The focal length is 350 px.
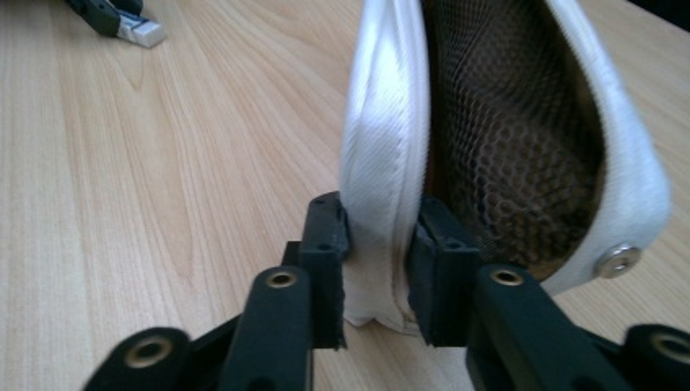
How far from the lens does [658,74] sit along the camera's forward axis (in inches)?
11.41

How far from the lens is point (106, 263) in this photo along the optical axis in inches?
6.11

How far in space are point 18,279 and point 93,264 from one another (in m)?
0.028

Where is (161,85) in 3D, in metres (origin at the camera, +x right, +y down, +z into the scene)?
(-0.119, -0.072, 0.230)

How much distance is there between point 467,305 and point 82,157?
0.680 ft

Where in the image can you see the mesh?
(505, 147)

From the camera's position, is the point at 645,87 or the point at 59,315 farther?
the point at 645,87

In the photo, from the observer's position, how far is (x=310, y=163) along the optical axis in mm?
200

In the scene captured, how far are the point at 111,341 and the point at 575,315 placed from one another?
19.8cm

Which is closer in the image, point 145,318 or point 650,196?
point 650,196

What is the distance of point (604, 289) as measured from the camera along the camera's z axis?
169 millimetres

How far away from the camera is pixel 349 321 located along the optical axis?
0.148 metres

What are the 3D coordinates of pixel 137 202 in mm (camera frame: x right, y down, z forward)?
(-103, 3, 175)

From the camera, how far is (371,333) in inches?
5.82

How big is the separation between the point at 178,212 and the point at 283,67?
0.132 metres

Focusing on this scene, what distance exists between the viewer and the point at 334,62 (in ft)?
0.853

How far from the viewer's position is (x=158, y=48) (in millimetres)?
255

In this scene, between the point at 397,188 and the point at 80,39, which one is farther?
the point at 80,39
